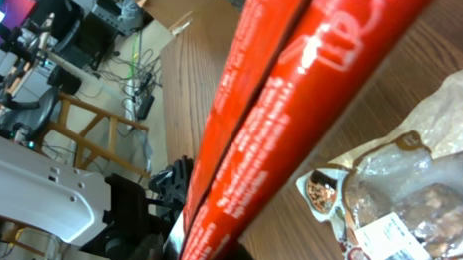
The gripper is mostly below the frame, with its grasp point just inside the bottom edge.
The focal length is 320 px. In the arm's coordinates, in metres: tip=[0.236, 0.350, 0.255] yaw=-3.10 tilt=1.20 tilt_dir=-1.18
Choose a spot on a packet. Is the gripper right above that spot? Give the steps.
Packet: at (414, 195)
Going straight down, the gripper lands: below the picture
Error right in the picture ~ 0.039 m
Error up in the picture ~ 0.093 m
Picture right, in the arm's axes = (cos(yaw), sin(yaw)) = (cos(-3.10), sin(-3.10)) = (-0.999, -0.042)
Picture up, in the arm's axes = (-sin(yaw), cos(yaw)) = (0.042, -0.999)
Move = error right * picture right + error up * picture up = 0.039 * (-0.999, -0.042) + 0.093 * (0.042, -0.999) = (-0.035, -0.095) m
New position = tip + move = (0.236, 0.350) + (-0.035, -0.095) = (0.201, 0.255) m
Length of the move = sqrt((-0.035)**2 + (-0.095)**2) = 0.101 m
Lined up (within 0.02 m)? 0.101 >= 0.02, so no
